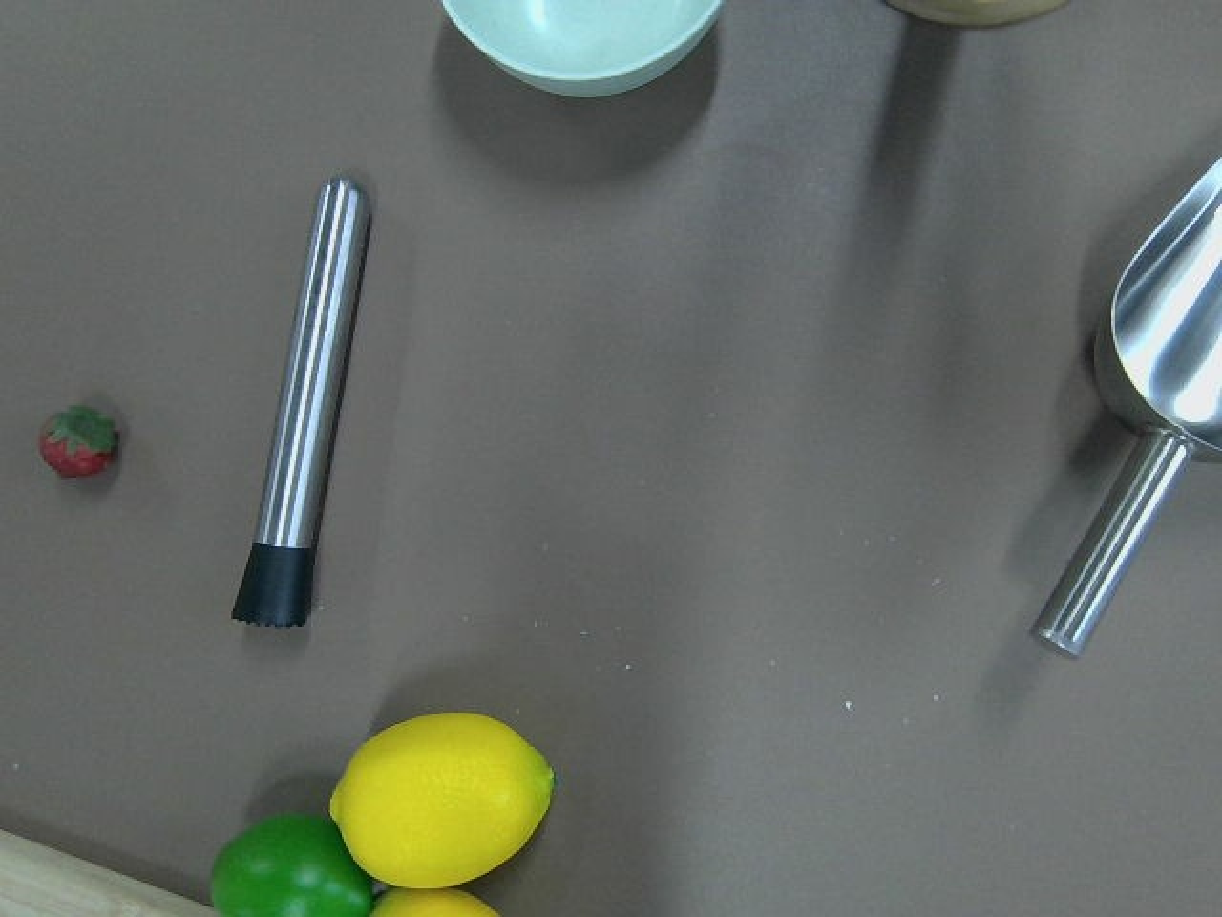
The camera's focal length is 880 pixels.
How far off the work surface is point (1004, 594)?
~0.0 cm.
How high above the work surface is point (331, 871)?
~3.9 cm.
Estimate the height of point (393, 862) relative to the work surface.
~5.6 cm.
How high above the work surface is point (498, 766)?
~4.6 cm.
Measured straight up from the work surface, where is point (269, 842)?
~3.9 cm.
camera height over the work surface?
~39.9 cm.
